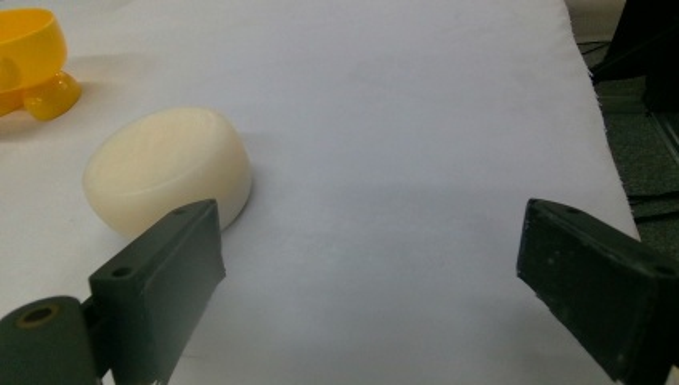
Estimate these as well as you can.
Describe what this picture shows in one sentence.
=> Two dark gripper fingers reach over a white-covered table holding a rounded cream-coloured object and part of a shiny yellow item.
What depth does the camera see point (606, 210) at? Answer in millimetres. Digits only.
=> 134
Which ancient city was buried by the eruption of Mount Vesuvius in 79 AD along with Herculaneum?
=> The Roman city of Pompeii was buried by that eruption.
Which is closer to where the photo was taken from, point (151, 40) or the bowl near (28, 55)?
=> bowl near (28, 55)
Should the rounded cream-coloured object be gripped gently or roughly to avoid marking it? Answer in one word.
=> Gently
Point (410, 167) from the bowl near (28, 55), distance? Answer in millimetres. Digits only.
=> 257
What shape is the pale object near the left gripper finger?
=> Rounded with a flattened top
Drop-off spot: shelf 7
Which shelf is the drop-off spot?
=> Shelf 7
